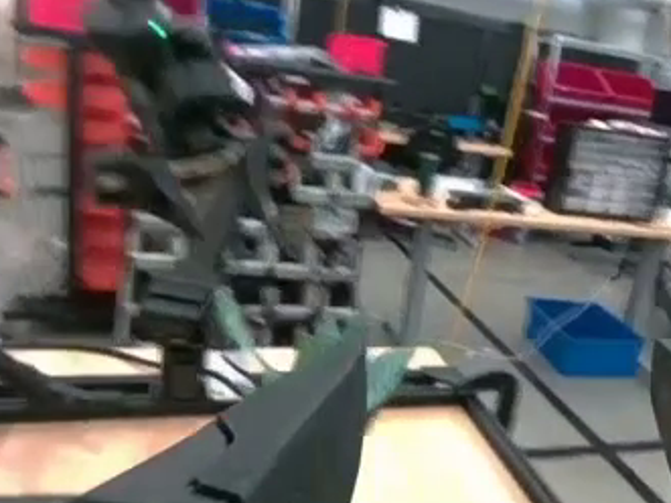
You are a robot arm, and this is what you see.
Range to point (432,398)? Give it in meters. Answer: 0.859 meters
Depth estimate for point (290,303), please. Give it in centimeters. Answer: 246.6 centimeters
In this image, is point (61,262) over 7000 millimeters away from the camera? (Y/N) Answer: N
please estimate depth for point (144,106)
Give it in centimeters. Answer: 60.7 centimeters
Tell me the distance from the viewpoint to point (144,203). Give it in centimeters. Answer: 58.4 centimeters
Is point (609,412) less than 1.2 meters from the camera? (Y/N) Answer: N
